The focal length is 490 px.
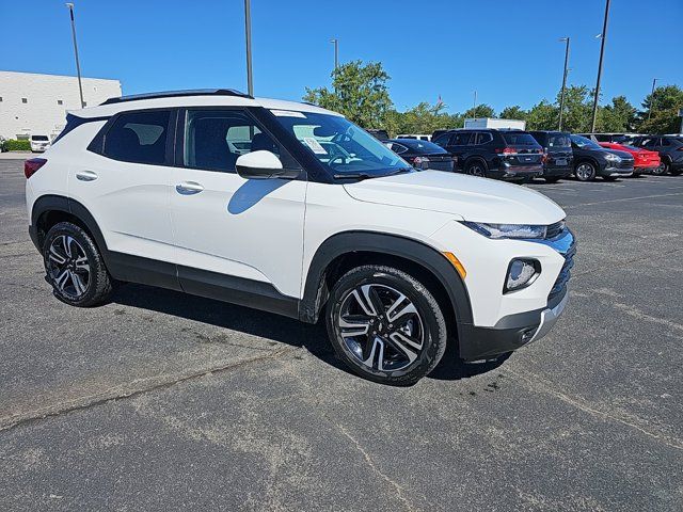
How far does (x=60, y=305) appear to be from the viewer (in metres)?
4.47

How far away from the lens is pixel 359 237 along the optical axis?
2.96 m

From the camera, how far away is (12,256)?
6.21m

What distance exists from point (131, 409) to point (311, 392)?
1052mm

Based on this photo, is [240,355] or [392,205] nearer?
[392,205]

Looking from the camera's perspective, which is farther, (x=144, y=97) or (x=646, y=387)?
(x=144, y=97)

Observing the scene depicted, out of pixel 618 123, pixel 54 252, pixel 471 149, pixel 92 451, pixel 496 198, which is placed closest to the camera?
pixel 92 451

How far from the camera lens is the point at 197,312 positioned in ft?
14.3

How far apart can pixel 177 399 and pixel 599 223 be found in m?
8.69

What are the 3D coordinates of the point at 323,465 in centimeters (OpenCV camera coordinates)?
(-9, 103, 241)

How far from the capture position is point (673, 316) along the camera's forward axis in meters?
4.49

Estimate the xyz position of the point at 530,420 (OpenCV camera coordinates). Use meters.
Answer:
(1.09, 0.95, 2.82)

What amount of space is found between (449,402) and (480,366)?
0.59 m

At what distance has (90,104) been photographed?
59969 millimetres

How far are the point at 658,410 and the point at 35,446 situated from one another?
3488mm

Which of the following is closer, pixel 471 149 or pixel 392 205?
pixel 392 205

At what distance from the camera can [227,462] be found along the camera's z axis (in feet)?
7.95

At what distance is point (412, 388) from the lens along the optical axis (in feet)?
10.3

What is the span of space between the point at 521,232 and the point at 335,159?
1.36m

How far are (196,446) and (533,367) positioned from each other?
2311 mm

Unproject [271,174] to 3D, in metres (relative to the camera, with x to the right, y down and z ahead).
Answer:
(-0.44, -0.51, 3.09)

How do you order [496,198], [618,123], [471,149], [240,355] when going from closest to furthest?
[496,198] < [240,355] < [471,149] < [618,123]

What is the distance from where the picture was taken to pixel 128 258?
3.95 m
